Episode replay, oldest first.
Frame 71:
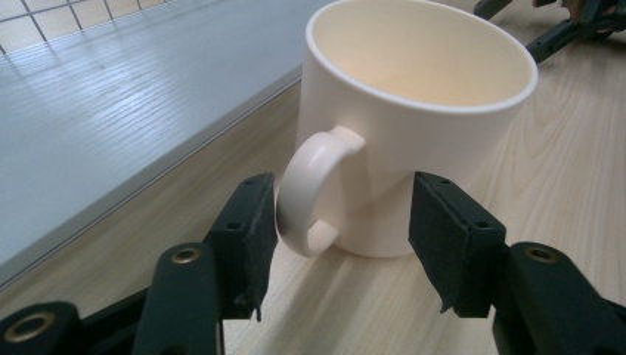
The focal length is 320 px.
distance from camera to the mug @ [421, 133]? 89 mm
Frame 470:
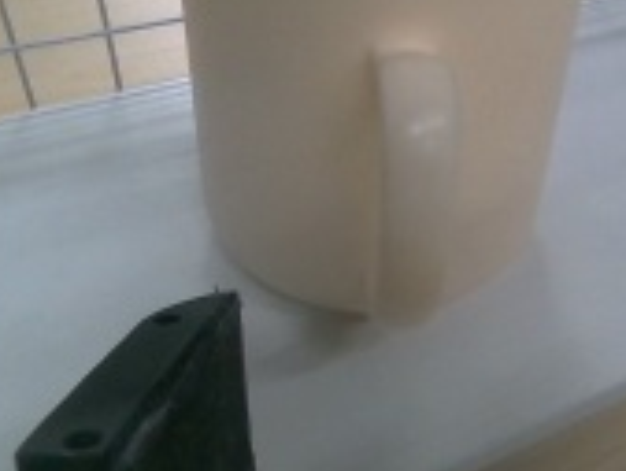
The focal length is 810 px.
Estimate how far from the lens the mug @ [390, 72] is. 130 mm
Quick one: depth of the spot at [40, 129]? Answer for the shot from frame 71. 171 mm
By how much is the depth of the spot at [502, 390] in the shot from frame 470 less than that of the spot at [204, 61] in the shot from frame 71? 54 mm
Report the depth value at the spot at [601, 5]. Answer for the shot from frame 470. 302 mm
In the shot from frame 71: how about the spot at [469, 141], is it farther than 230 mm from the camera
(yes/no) no
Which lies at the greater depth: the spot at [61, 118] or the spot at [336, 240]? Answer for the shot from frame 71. the spot at [61, 118]
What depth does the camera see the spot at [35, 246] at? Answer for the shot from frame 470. 207 mm
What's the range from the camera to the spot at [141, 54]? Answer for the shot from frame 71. 227 mm
